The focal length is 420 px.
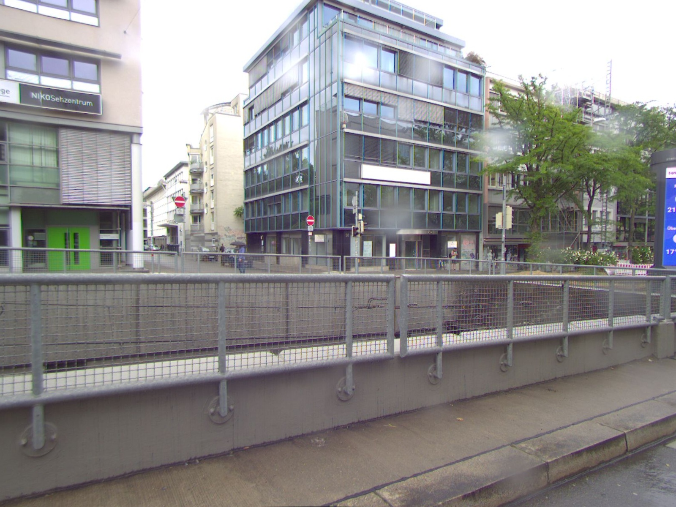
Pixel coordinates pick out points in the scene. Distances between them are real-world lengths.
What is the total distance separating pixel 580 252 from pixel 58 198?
1412 inches

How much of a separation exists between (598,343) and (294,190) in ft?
102

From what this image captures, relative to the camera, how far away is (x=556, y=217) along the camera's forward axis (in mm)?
40193

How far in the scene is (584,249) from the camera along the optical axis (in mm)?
35017

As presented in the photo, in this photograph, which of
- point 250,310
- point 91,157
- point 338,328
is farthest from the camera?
point 91,157

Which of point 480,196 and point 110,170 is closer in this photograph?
point 110,170

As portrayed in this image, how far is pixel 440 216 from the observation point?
32.9m

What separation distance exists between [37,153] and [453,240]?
28.0m

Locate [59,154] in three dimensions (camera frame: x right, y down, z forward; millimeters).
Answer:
(-12950, -4417, 18719)

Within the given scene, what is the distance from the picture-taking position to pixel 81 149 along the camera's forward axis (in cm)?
1915

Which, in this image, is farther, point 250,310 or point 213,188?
point 213,188

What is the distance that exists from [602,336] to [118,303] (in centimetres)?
929

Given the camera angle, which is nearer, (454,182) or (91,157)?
(91,157)

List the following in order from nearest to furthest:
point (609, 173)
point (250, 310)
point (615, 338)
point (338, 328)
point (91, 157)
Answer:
point (615, 338)
point (250, 310)
point (338, 328)
point (91, 157)
point (609, 173)

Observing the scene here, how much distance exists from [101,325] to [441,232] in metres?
28.7

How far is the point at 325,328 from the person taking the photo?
12.6m

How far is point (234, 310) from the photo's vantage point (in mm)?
10973

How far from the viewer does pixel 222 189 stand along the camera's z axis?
52.5 metres

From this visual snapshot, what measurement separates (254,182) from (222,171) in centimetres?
1484

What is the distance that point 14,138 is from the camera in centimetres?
1795

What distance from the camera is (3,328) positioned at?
819cm

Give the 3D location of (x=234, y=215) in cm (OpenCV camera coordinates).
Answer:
(-1346, -472, 5346)

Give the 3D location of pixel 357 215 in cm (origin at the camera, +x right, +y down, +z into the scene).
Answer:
(108, -206, 2360)
